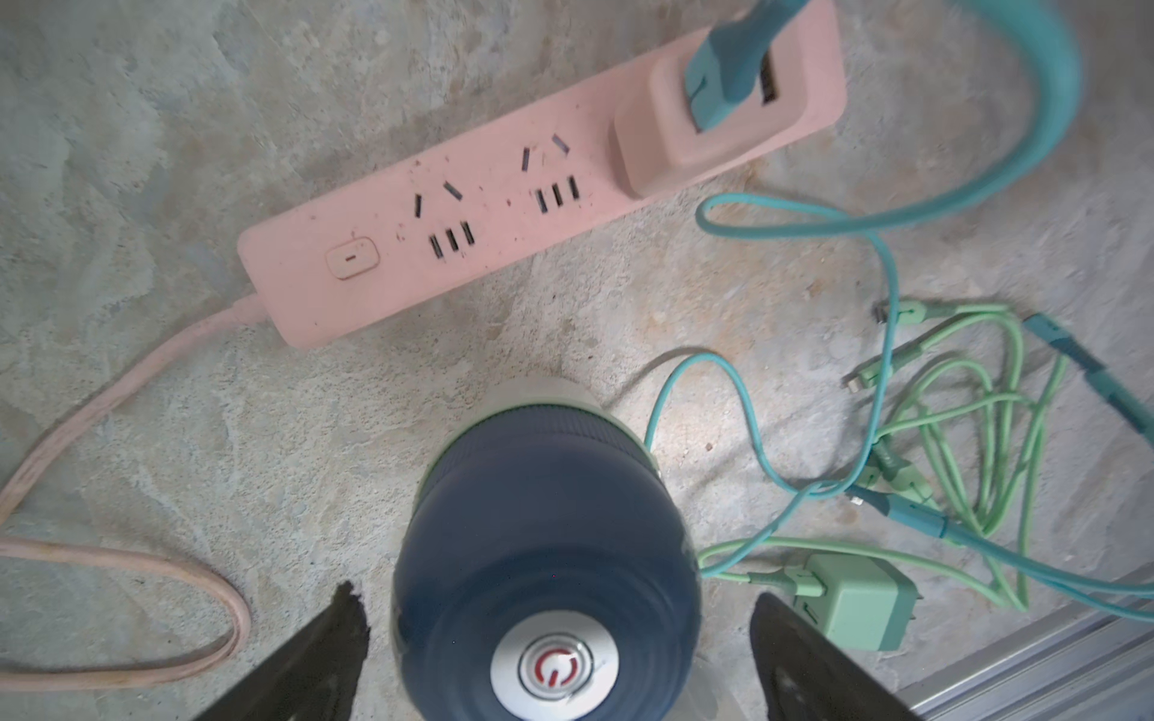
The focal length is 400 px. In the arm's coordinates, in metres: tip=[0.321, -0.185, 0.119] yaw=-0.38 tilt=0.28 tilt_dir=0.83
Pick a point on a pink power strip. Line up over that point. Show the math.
Pink power strip: pixel (526, 181)
Where the gripper would land: (559, 606)
Offset right in the image ≈ -0.005 m
Offset up in the image ≈ 0.104 m
Image right, in the arm's axes = (cos(yaw), sin(yaw)) = (cos(-0.38), sin(-0.38)) = (0.929, -0.371)
Image up, in the arm's axes = (-sin(yaw), cos(yaw)) = (0.371, 0.929)
Move = offset right * image right + offset up * image up = -0.005 * (0.929, -0.371) + 0.104 * (0.371, 0.929) = (0.034, 0.098) m
Target = tip + move = (0.321, -0.185) + (0.034, 0.098) = (0.355, -0.087) m
Distance to move = sqrt(0.034^2 + 0.098^2) = 0.104 m
Lined up before moving (within 0.02 m)? 0.104 >= 0.02, so no
